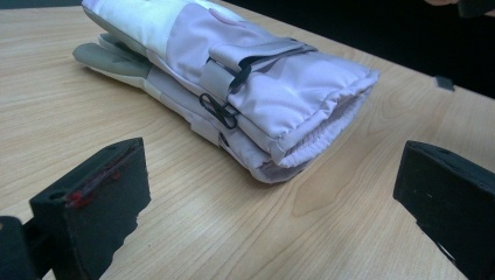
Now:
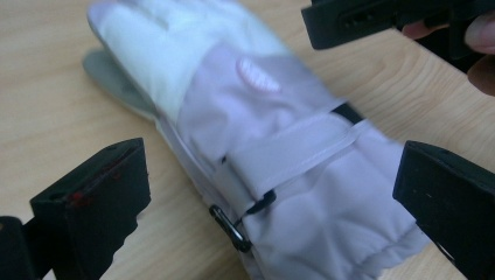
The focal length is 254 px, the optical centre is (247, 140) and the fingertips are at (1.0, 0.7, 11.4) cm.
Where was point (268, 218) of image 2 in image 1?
[248, 88]
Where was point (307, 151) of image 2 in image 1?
[271, 47]
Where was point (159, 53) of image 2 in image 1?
[147, 11]
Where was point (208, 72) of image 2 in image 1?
[188, 15]
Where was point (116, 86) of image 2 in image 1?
[106, 61]
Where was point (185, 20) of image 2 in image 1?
out of view
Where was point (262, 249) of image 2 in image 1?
[247, 108]
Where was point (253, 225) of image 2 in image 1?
[238, 98]
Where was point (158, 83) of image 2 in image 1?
[148, 30]
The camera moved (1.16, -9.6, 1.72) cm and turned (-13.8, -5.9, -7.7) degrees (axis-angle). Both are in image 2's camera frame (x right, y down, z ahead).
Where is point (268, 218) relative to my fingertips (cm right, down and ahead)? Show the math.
In image 1: (248, 88)
Lens distortion: small
With the camera's turn undone = (248, 88) rotated by (13.8, 5.9, 7.7) degrees = (288, 22)
Shift in y = 22 − 218 = -196 px
Pixels from centre = 22 − 140 = -118 px
Depth = (focal length × move down − pixels from centre × move ahead) ÷ shift = (254 × (-9.6) − (-118) × 1.72) ÷ (-196) = (-2438.4 − (-202.96)) ÷ (-196) = -2235.44 ÷ (-196) = 11.4 cm
Right of the camera = (x − centre x) × depth ÷ focal length = (268 − 247) × 11.4 ÷ 254 = 0.9 cm
Down from the camera = (y − centre y) × depth ÷ focal length = (218 − 140) × 11.4 ÷ 254 = 3.5 cm
Offset = (right, down, depth) − fingertips = (0.9, 3.5, 11.4) − (1.0, 0.7, 11.4) = (-0.1, 2.8, 0.0) cm
Between the fingers? no
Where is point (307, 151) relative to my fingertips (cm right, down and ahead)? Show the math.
In image 1: (271, 47)
Lens distortion: small
With the camera's turn undone = (271, 47) rotated by (13.8, 5.9, 7.7) degrees = (321, -26)
Shift in y = -26 − 151 = -177 px
Pixels from centre = -26 − 140 = -166 px
Depth = (focal length × move down − pixels from centre × move ahead) ÷ shift = (254 × (-9.6) − (-166) × 1.72) ÷ (-177) = (-2438.4 − (-285.52)) ÷ (-177) = -2152.88 ÷ (-177) = 12.2 cm
Right of the camera = (x − centre x) × depth ÷ focal length = (307 − 247) × 12.2 ÷ 254 = 2.9 cm
Down from the camera = (y − centre y) × depth ÷ focal length = (151 − 140) × 12.2 ÷ 254 = 0.5 cm
Offset = (right, down, depth) − fingertips = (2.9, 0.5, 12.2) − (1.0, 0.7, 11.4) = (1.9, -0.2, 0.8) cm
Between the fingers? maybe
